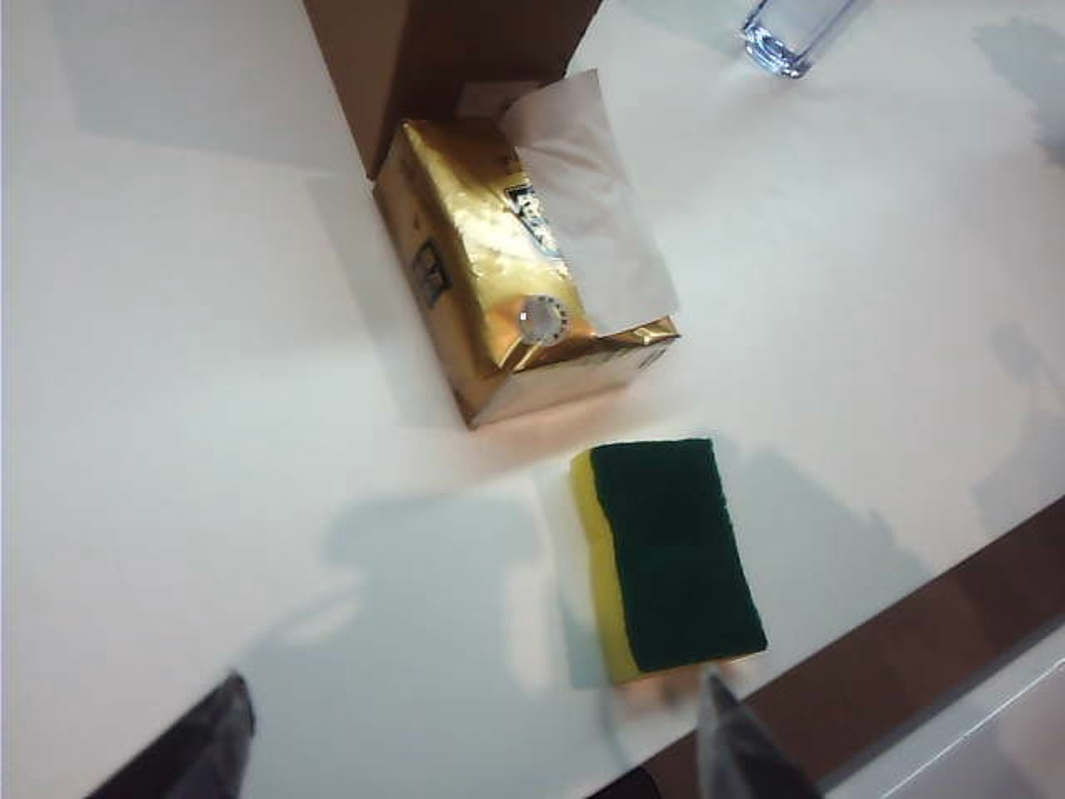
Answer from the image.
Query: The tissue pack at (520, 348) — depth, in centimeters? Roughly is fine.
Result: around 32 cm
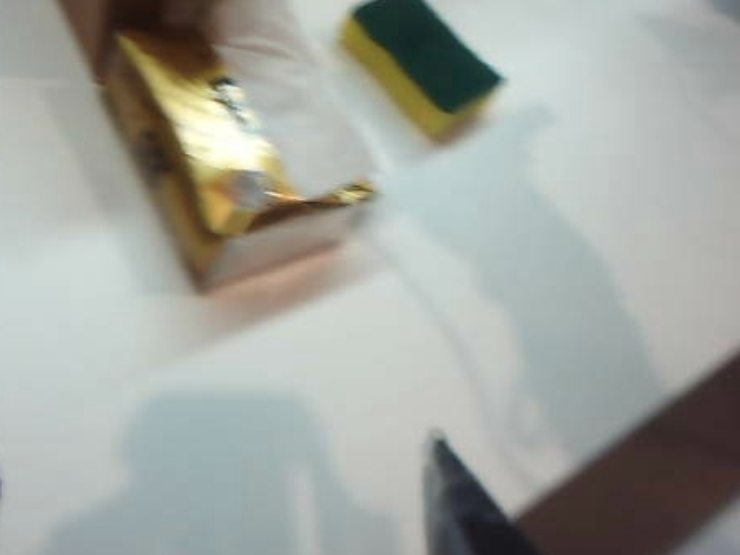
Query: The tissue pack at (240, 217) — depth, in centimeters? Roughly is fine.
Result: around 36 cm
